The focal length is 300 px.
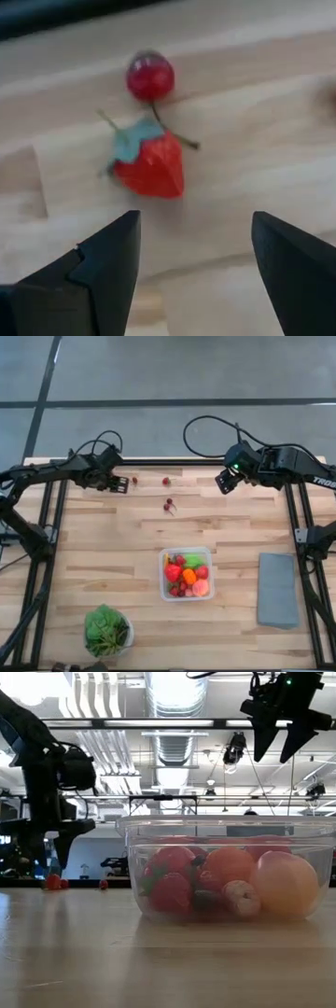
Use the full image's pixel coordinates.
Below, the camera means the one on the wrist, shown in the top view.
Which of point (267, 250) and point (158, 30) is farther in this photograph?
point (158, 30)

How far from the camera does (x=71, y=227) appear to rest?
157 millimetres

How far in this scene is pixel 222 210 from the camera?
0.15 m

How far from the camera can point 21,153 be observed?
0.526 feet

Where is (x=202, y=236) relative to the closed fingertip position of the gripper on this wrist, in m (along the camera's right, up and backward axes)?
(0.007, -0.015, -0.045)

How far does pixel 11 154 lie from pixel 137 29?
0.310 ft

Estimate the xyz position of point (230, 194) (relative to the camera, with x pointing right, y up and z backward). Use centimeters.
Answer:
(3.2, -1.4, -15.5)

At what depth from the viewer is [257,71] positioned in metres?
0.16

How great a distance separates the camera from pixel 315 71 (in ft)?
0.51

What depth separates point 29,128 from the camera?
16.1 cm

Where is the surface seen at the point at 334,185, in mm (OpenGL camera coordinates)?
(85, -9, -152)

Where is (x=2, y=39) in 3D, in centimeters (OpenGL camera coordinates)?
(-8.9, 6.9, -16.2)

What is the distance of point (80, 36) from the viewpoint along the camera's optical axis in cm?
16.2

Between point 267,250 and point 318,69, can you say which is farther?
point 318,69

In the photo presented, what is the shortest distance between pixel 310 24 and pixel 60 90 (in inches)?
5.35

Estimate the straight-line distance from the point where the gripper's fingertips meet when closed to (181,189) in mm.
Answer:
36

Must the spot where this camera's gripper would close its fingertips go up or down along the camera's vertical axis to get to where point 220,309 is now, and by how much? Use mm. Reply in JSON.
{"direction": "down", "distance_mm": 51}

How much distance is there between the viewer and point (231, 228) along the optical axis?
0.15 meters

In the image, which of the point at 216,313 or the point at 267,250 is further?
the point at 216,313

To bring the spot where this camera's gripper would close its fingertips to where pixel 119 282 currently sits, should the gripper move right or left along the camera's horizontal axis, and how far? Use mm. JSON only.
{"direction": "left", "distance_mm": 23}

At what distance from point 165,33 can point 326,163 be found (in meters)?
0.11

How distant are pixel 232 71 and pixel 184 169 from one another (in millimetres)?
57

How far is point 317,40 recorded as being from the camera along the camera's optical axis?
156 millimetres

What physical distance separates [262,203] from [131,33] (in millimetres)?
112
